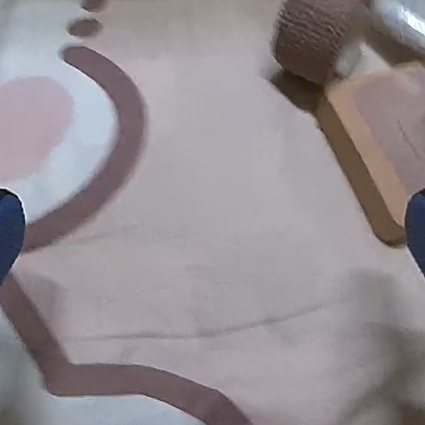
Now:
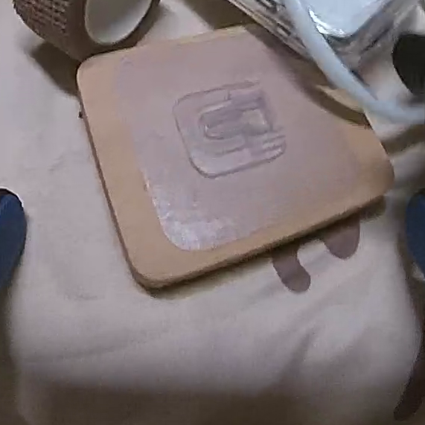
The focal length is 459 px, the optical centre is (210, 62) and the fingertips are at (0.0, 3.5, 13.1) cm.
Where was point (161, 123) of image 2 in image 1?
[393, 129]
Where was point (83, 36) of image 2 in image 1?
[332, 70]
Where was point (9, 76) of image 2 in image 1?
[258, 98]
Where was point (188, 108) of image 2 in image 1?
[406, 118]
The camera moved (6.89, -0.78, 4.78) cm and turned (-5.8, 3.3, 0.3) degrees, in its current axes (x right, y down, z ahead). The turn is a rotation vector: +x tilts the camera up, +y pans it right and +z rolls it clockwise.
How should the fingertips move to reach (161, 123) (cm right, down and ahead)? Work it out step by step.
Same point in image 1: (393, 129)
Lens distortion: too large to triangulate
Estimated depth ≈ 11.4 cm
Right of the camera = (x - centre x) · depth / focal length = (161 - 210) · 11.4 / 459 = -1.2 cm
Down from the camera = (y - centre y) · depth / focal length = (123 - 62) · 11.4 / 459 = 1.5 cm
Offset = (right, down, depth) - fingertips = (-1.2, 1.5, 11.4) - (0.0, 3.5, 13.1) = (-1.2, -2.0, -1.7) cm
Between the fingers? no
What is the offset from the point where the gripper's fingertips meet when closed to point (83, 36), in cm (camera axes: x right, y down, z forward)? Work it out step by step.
Same point in image 1: (332, 70)
Lens distortion: small
With the camera's turn undone = (332, 70) rotated by (5.8, -3.3, -0.3) degrees = (304, 23)
Disparity in x = 304 - 83 = 221 px
Pixels from centre = 304 - 210 = 94 px
Depth = (focal length · move right - pixels from centre · move ahead) / disparity = (459 · 6.89 - 94 · 4.78) / 221 = (3162.51 - 449.32) / 221 = 2713.19 / 221 = 12.3 cm
Right of the camera = (x - centre x) · depth / focal length = (83 - 210) · 12.3 / 459 = -3.4 cm
Down from the camera = (y - centre y) · depth / focal length = (36 - 62) · 12.3 / 459 = -0.7 cm
Offset = (right, down, depth) - fingertips = (-3.4, -0.7, 12.3) - (0.0, 3.5, 13.1) = (-3.4, -4.2, -0.8) cm
Between the fingers? no
